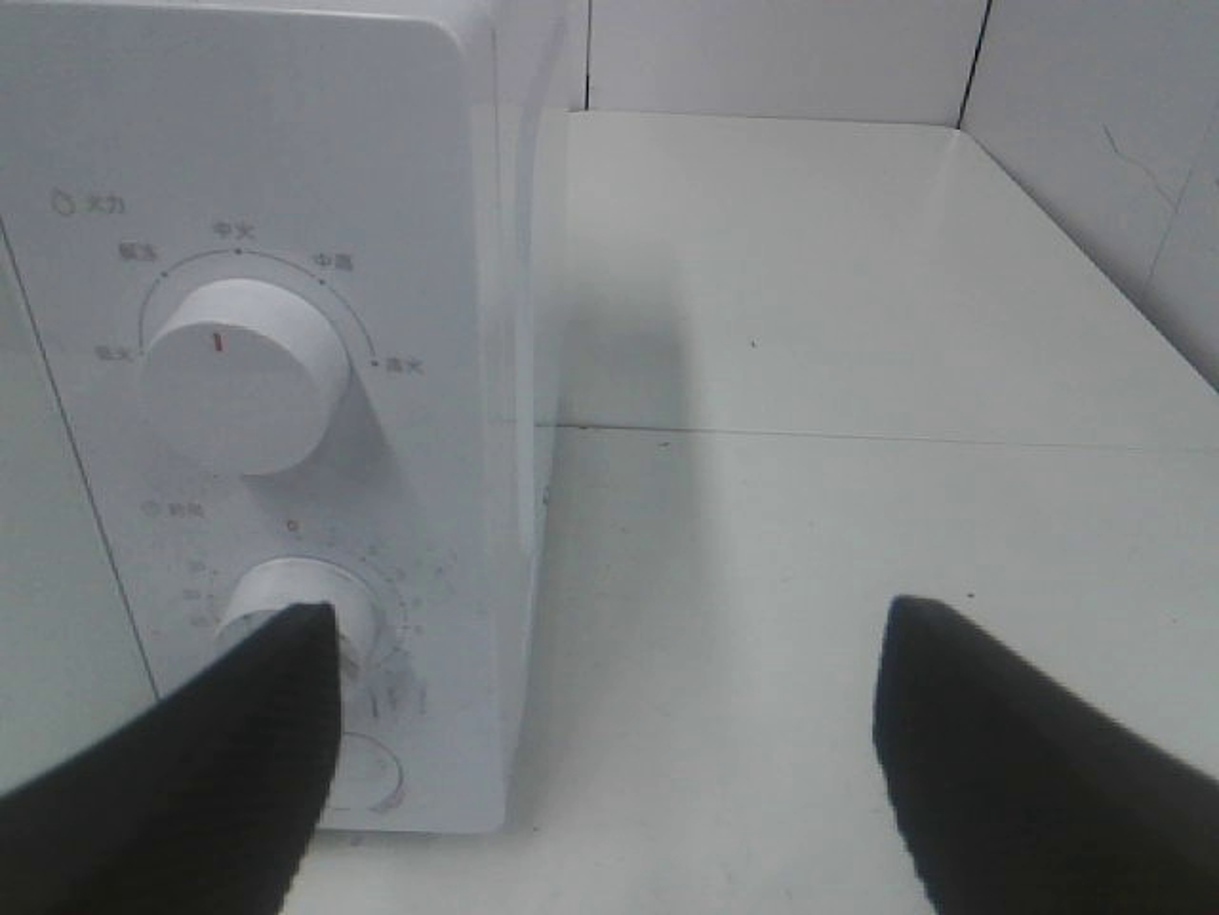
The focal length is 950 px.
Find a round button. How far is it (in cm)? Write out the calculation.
Position in the image: (248, 370)
Edge pixels: (200, 461), (285, 291)
Size in pixels = sqrt((285 - 200)^2 + (461 - 291)^2) = 190 px
Actual size: about 3.9 cm
Depth = focal length * actual size / size in pixels = 950 * 3.9 / 190 = 19.5 cm
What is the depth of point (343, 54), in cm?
16.8
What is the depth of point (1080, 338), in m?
0.62
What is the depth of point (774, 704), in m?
0.36
